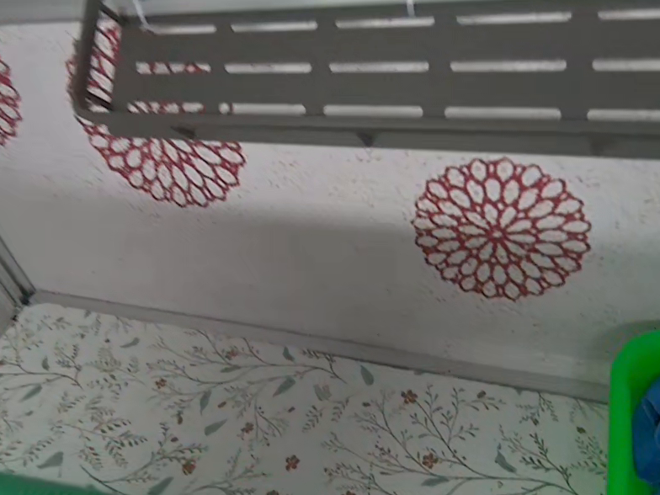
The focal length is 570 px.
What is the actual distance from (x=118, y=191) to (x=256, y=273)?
0.633 feet

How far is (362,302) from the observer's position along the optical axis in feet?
2.24

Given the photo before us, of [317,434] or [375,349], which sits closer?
[317,434]

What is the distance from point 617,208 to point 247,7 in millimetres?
350

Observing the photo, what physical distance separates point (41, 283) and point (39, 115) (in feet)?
1.12

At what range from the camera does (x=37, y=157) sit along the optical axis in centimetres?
70.6

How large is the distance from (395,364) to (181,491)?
0.27 meters

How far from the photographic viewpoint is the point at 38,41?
583 mm

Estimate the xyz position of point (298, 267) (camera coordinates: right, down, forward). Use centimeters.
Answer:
(-3.8, 2.3, 68.0)

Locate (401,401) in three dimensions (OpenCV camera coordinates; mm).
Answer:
(80, 162, 630)

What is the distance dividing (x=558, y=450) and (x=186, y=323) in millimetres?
489

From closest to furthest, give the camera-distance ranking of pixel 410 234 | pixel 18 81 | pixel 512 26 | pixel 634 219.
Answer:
1. pixel 512 26
2. pixel 634 219
3. pixel 410 234
4. pixel 18 81

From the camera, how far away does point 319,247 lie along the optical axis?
2.127 ft

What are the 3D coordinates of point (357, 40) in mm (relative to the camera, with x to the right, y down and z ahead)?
(20, -140, 414)

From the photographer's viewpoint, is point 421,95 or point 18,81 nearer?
point 421,95

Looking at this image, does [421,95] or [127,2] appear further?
[127,2]

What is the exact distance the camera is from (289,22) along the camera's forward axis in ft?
1.43

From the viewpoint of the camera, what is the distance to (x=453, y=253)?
23.20 inches

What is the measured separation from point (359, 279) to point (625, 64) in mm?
372

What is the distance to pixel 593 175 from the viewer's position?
1.579 ft

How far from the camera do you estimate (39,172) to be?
727 millimetres

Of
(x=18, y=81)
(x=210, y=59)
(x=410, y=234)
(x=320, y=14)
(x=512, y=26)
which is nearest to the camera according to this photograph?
(x=512, y=26)

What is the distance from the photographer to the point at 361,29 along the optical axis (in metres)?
0.41
